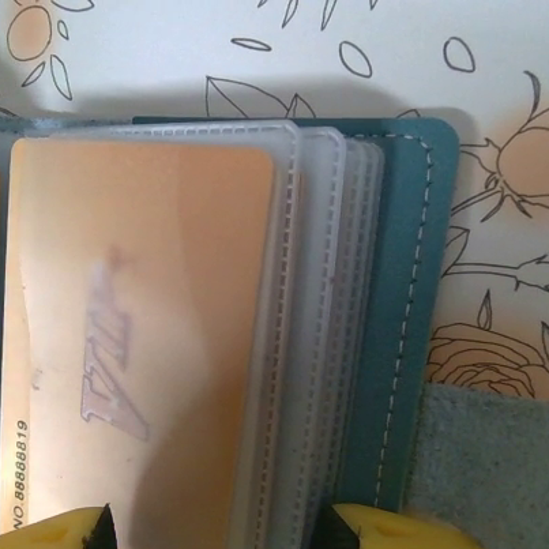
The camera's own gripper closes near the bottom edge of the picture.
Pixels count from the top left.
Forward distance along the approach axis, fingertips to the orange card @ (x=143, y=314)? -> To be level with the orange card @ (x=143, y=314), the gripper must still advance 0.013 metres.
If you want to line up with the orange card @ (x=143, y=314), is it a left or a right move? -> To center on the orange card @ (x=143, y=314), the arm must translate left.
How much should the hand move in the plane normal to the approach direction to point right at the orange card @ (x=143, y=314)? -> In the gripper's own frame, pointing the fingers straight at the orange card @ (x=143, y=314) calls for a shift of 0.013 metres left and 0.035 metres up.
